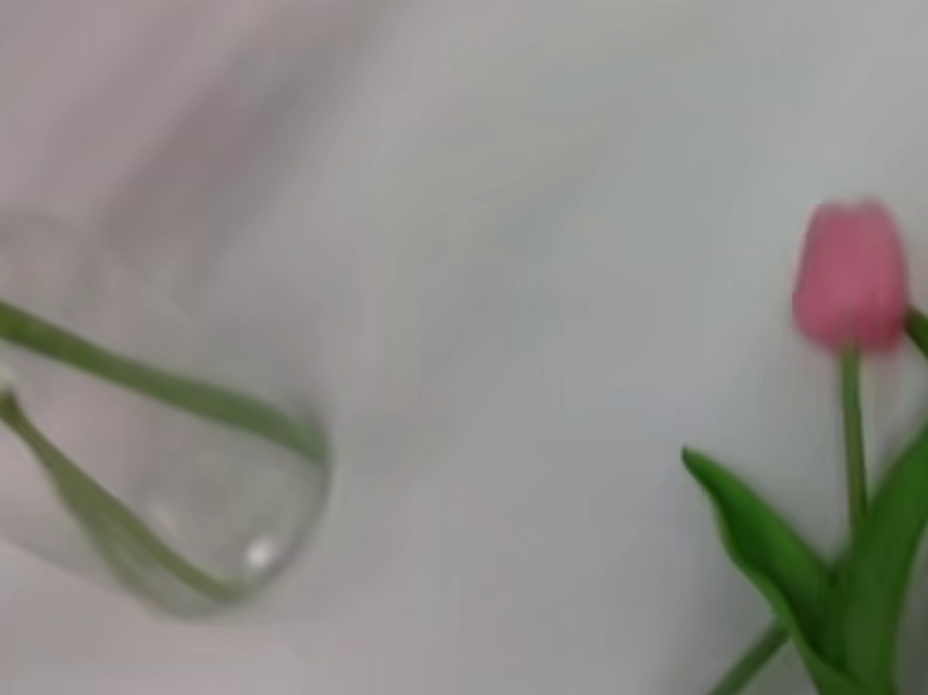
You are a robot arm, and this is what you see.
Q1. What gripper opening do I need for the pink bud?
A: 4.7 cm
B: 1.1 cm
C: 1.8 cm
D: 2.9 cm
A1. D

